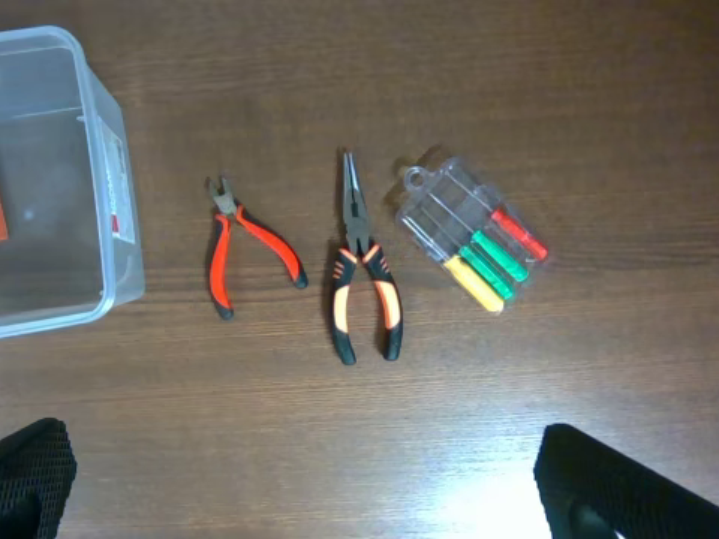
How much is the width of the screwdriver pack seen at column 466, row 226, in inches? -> Somewhere near 3 in.
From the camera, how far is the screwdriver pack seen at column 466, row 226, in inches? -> The screwdriver pack seen at column 466, row 226 sits about 15 in away.
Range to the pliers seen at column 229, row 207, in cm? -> That's 39 cm.
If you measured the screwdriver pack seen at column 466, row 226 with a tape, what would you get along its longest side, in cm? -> Around 13 cm, longest side.
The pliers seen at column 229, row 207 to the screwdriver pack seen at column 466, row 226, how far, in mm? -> Around 191 mm, point to point.
